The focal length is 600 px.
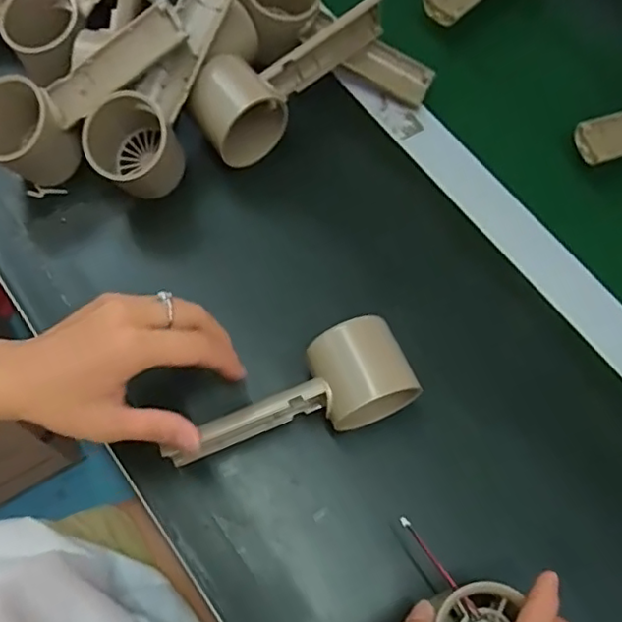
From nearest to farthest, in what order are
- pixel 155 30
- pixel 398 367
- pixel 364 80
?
pixel 398 367 → pixel 155 30 → pixel 364 80

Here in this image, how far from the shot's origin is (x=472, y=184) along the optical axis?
48.8 cm

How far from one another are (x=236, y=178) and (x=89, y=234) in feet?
0.386

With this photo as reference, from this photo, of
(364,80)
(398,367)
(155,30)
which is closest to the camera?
(398,367)

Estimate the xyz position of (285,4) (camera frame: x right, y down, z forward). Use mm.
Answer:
(-23, -228, 492)

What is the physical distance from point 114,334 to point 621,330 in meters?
0.339

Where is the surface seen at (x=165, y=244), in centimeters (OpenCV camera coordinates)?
(-10.9, -4.7, 44.6)

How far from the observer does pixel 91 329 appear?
1.012 feet

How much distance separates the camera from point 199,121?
0.439 metres

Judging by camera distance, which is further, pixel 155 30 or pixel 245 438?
pixel 155 30

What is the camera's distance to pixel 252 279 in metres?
0.441

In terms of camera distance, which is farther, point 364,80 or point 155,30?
point 364,80

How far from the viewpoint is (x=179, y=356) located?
1.047ft

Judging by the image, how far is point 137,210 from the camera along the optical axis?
453 mm

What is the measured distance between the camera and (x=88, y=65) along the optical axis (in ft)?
1.414

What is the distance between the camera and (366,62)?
1.624 feet

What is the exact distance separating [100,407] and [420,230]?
10.54 inches

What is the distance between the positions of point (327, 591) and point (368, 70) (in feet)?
1.261

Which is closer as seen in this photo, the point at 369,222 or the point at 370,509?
the point at 370,509

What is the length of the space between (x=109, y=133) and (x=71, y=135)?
0.087ft

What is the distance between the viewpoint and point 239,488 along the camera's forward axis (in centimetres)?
37.0

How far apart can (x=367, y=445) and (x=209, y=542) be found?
0.119m

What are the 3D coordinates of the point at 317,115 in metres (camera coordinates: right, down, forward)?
(0.002, -0.147, 0.490)
